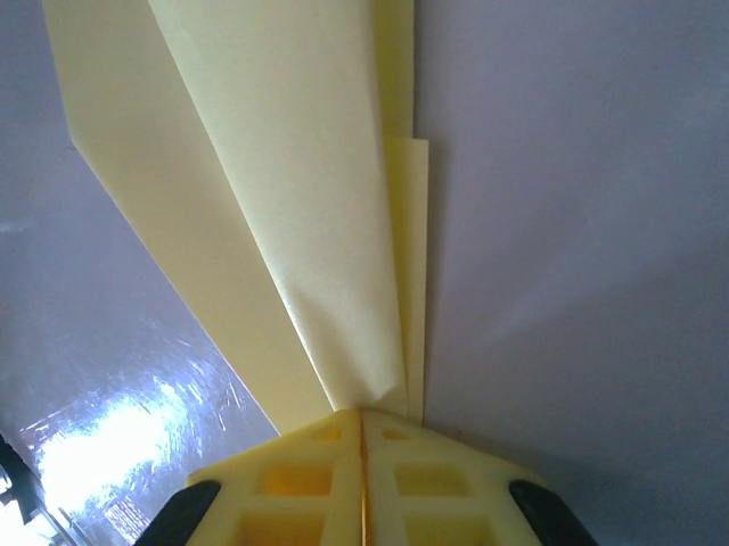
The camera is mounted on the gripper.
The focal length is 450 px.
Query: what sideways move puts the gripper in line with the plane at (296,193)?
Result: 1.2 centimeters left, more or less.
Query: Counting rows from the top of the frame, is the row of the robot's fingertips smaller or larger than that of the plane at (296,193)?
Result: The row number is larger for the robot's fingertips.
